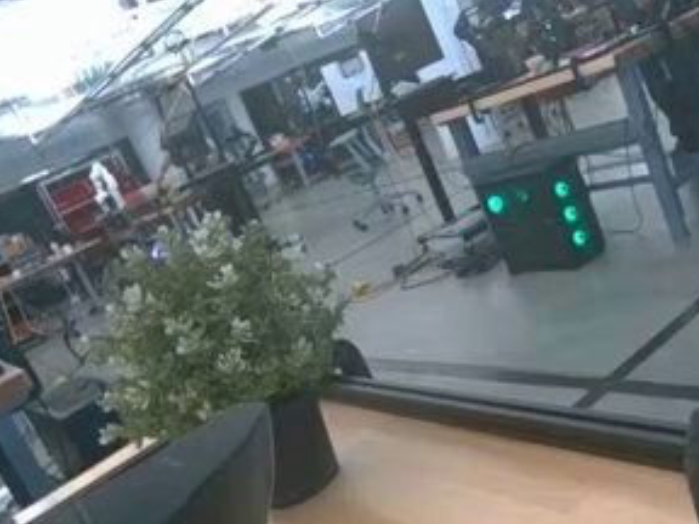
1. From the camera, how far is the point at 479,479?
Looks like 49.4 cm.
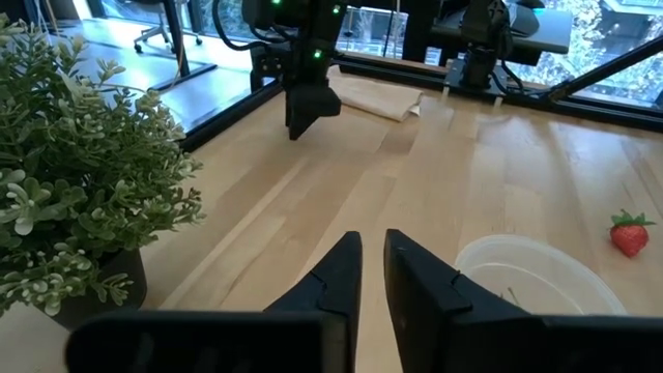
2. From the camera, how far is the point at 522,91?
Looks like 71.2 cm.
